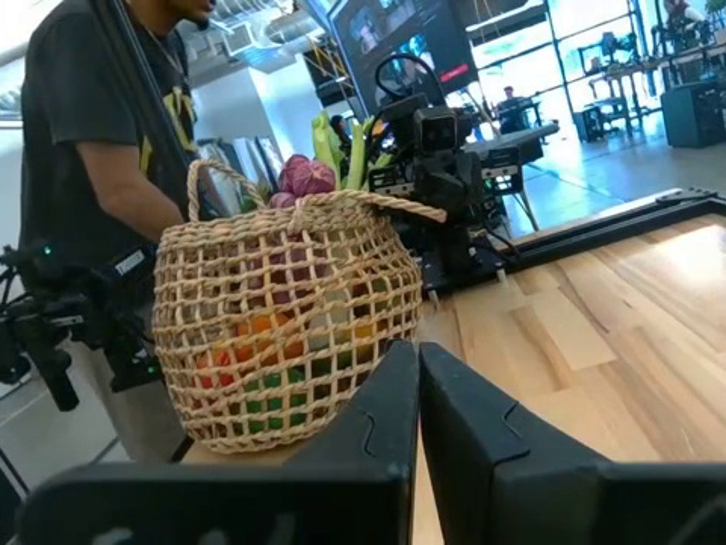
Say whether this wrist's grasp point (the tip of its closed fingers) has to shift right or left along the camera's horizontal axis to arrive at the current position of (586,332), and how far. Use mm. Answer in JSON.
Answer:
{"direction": "right", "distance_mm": 218}

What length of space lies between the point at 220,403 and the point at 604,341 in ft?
1.241

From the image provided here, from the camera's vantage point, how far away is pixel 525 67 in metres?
5.133

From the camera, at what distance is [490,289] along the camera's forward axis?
0.708 meters

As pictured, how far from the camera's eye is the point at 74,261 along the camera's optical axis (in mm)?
838

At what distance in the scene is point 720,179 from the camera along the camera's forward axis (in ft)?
11.353

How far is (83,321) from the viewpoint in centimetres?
82.9

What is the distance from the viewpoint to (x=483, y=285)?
73.1 cm

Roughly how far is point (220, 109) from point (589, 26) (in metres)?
4.034

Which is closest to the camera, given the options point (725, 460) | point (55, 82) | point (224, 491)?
point (224, 491)

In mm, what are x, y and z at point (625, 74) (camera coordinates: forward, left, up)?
(5026, -2738, 2058)

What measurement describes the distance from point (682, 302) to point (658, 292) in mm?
35

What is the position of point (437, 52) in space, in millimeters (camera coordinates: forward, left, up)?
(1117, -172, 503)

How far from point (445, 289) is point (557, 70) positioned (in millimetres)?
5267

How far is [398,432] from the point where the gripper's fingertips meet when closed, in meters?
0.045

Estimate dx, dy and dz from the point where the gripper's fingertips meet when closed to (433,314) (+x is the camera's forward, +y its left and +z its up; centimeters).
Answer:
(58.7, -8.7, -4.0)

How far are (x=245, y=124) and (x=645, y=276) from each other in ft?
18.085

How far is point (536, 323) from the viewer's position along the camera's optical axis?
0.560 meters

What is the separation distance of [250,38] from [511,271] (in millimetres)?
5503

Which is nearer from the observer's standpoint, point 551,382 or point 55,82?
point 551,382

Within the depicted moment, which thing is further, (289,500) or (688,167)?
(688,167)

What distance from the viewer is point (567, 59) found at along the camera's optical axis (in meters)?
5.087

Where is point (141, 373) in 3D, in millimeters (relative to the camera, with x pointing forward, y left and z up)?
(867, 390, -177)

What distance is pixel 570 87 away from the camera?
515.9 centimetres

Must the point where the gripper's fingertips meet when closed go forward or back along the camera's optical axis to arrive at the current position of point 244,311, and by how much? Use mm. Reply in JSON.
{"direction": "forward", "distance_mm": 356}

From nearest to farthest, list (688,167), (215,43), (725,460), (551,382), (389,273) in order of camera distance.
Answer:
(725,460), (551,382), (389,273), (688,167), (215,43)

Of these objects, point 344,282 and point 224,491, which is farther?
point 344,282
